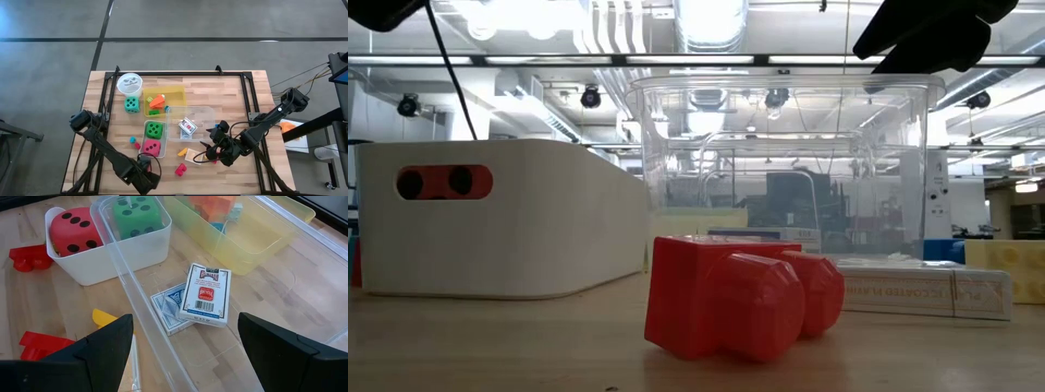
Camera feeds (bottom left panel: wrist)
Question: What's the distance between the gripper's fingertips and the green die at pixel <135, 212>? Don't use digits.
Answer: ten inches

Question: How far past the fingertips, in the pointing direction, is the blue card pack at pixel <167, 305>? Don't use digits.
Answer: six inches

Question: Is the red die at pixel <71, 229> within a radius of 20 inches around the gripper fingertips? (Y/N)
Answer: Y

